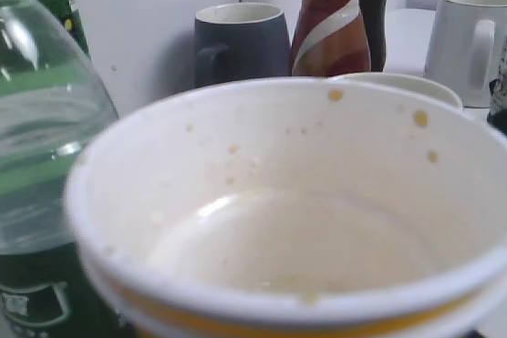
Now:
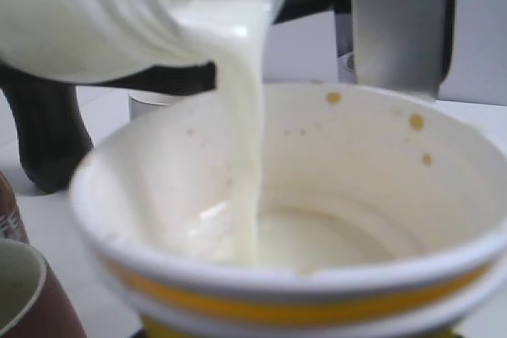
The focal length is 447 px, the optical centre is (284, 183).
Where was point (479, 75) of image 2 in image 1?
out of view
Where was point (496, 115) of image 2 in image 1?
out of view
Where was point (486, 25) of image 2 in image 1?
out of view
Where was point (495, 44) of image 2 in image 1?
out of view
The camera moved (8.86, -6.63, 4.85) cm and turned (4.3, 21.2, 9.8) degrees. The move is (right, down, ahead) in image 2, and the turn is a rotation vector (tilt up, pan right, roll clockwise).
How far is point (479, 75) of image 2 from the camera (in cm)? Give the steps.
In image 1: out of view, so can't triangulate
Depth by eye: about 58.9 cm
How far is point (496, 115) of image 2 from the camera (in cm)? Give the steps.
In image 1: out of view, so can't triangulate
Depth by eye: about 57.6 cm
